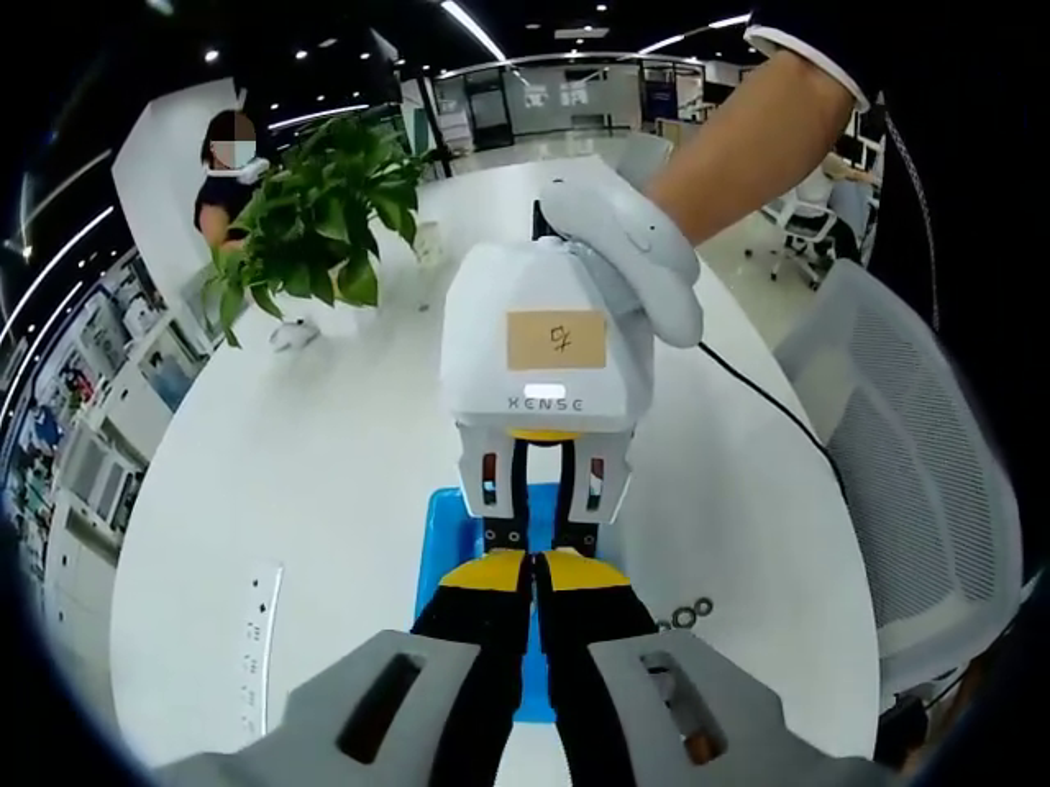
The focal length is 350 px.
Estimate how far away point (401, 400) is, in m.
0.40
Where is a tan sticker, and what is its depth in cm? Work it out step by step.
Pixel: (545, 340)
Edge pixels: (507, 341), (604, 339)
Span in the image = sqrt((604 - 507)**2 + (341 - 339)**2) = 97 px
True span ~ 2.6 cm
Distance = focal length * true span / span in the image = 350 * 2.6 / 97 = 9.4 cm
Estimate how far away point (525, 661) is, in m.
0.20
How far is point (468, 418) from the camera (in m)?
0.10
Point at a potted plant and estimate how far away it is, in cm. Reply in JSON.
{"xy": [307, 246], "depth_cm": 34.5}
